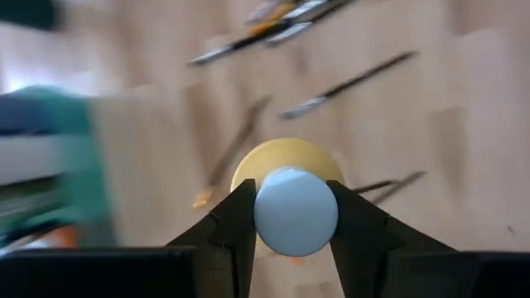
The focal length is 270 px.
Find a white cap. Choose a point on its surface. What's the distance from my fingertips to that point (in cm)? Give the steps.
Where the fingertips would meet: pixel (291, 198), depth ≈ 11.0 cm
White cap: pixel (295, 206), depth ≈ 8.5 cm
Ahead = object depth - fingertip depth = 8.5 - 11.0 = -2.5 cm
Right of the fingertips ≈ -0.1 cm
Down from the fingertips ≈ -0.2 cm
Total distance = sqrt(ahead^2 + right^2 + down^2) = sqrt((-2.5)^2 + (-0.1)^2 + (-0.2)^2) = 2.5 cm
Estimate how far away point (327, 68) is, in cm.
30.2
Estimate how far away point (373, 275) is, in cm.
6.5
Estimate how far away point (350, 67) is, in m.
0.30
